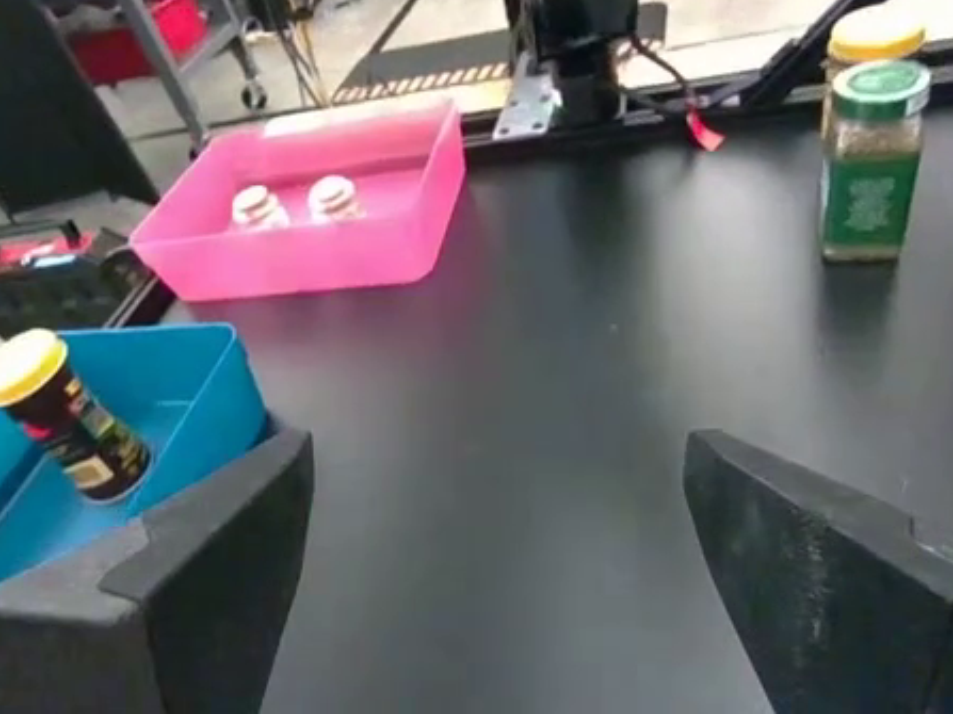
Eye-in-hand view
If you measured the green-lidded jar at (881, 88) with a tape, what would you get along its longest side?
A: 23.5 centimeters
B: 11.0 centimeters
B: 11.0 centimeters
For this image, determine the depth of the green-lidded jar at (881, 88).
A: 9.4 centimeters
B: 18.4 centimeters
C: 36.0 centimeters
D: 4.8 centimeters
C: 36.0 centimeters
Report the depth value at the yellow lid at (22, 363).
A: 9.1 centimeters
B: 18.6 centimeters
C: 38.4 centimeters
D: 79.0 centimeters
C: 38.4 centimeters
